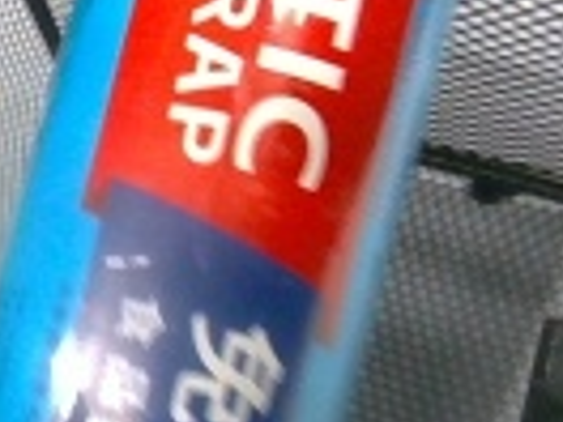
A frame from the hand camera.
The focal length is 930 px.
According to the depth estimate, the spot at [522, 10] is 8.4 in from the camera.
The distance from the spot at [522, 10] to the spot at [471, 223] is 2.4 in.
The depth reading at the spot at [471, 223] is 10.0 in.
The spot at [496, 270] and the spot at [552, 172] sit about 1.0 in from each other.
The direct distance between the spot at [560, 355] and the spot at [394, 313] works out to 5.7 in.
